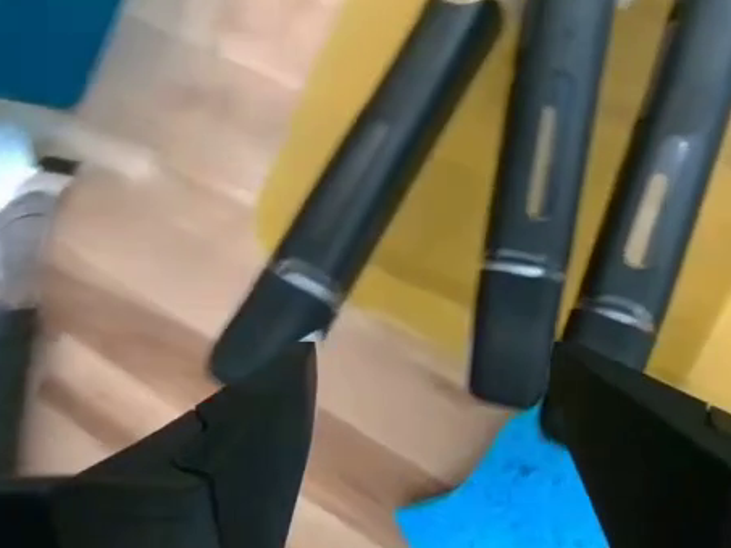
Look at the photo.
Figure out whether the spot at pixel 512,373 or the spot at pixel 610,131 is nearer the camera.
the spot at pixel 512,373

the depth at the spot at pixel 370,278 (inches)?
9.9 in

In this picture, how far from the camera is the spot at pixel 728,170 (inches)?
8.0 in

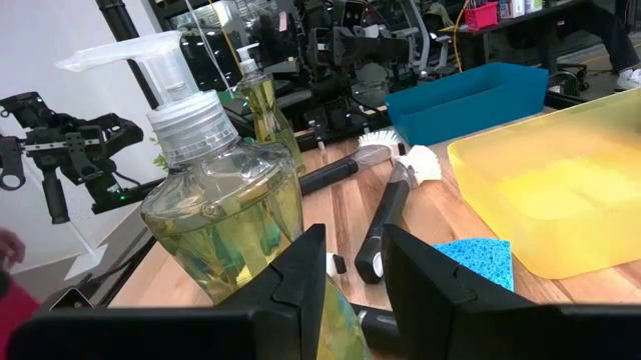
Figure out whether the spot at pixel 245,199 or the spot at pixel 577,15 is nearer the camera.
the spot at pixel 245,199

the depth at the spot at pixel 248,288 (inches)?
2.5 in

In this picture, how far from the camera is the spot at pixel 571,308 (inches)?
1.4 in

